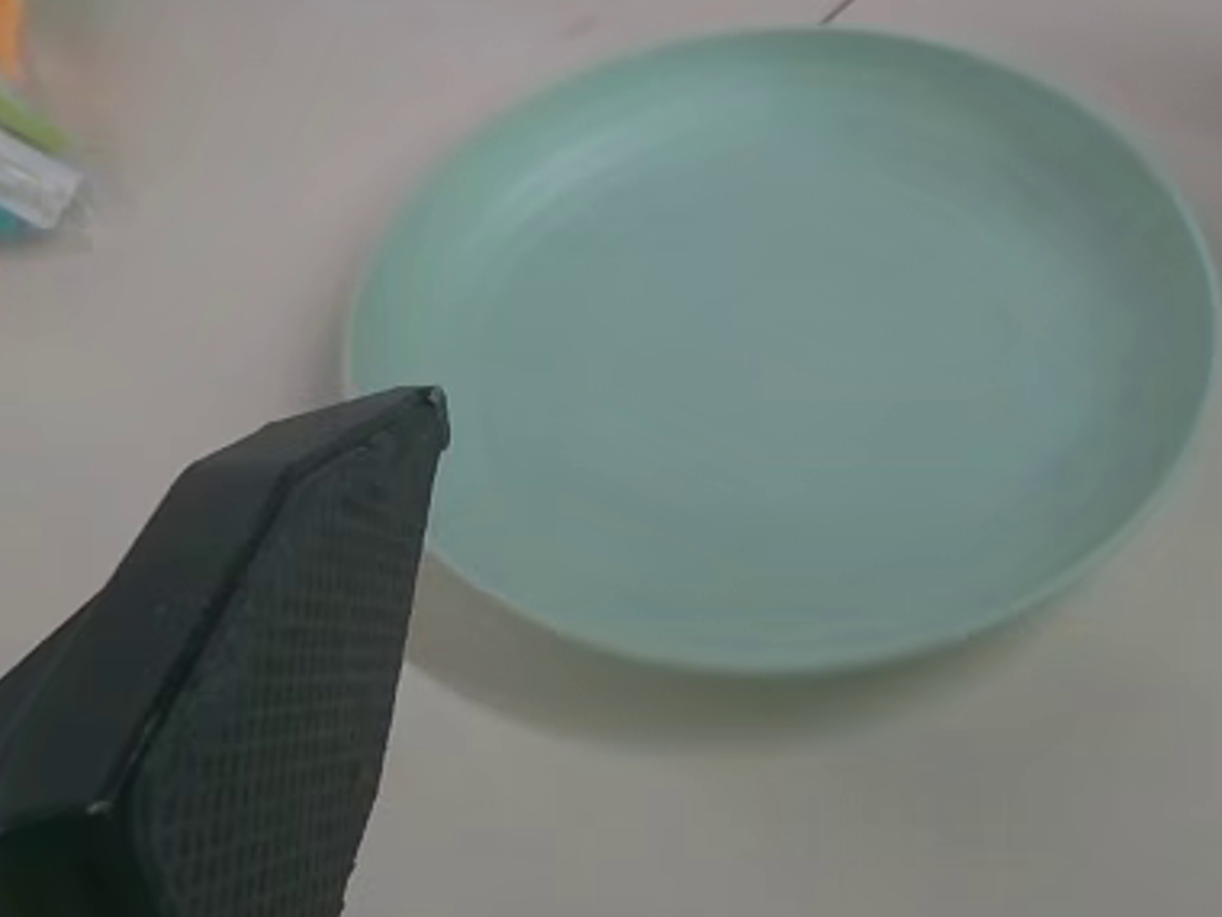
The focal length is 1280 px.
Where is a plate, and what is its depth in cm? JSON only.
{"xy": [792, 336], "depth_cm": 29.9}
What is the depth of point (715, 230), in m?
0.33
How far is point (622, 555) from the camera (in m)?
0.26
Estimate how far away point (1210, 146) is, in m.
0.34
